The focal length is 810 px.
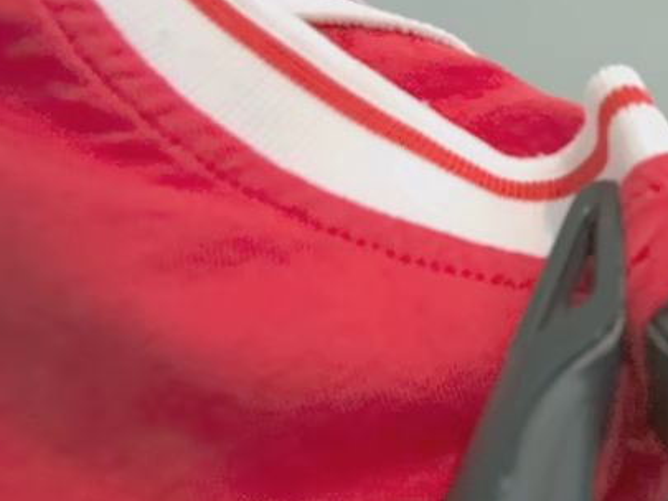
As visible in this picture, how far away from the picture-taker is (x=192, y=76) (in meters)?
0.13

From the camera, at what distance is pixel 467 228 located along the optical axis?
0.12m

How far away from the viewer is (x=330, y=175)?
122 mm

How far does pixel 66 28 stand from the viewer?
12.9 cm

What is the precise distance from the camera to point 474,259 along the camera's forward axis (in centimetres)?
11.5

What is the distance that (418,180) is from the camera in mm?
122

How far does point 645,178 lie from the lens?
9.7 cm

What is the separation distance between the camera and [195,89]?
127mm

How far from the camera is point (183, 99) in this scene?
12.7cm
